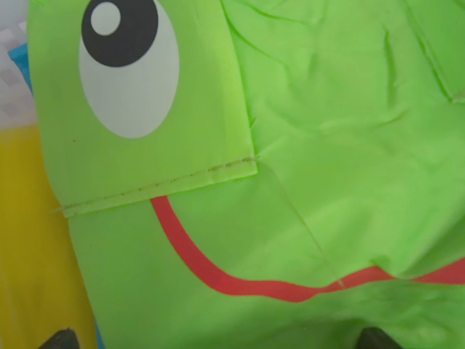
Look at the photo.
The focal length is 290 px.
[request] Along the gripper's pointing direction, how far is the fingertip plane from the green cloth at (348,162)?
[A] 0.016 metres
[B] 0.030 metres
[C] 0.105 metres
[D] 0.056 metres
[reply] [B] 0.030 metres
[request] Identify whether the green cloth at (348,162) is left or right of the gripper in the image.
[A] right
[B] left
[reply] [A] right
